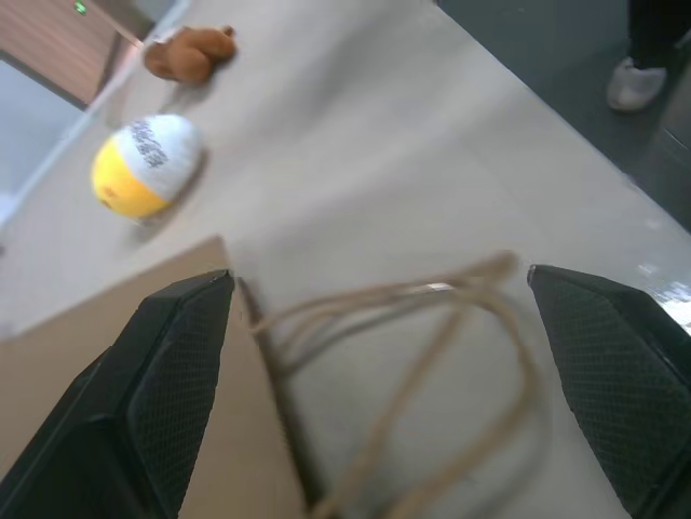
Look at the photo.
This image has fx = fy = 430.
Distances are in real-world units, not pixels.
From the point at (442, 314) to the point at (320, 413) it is 6cm.
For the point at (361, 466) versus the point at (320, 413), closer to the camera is the point at (361, 466).
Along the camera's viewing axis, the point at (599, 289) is 8cm out.
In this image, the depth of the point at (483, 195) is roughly 16cm.
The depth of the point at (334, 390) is 16cm.
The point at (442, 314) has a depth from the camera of 15cm.
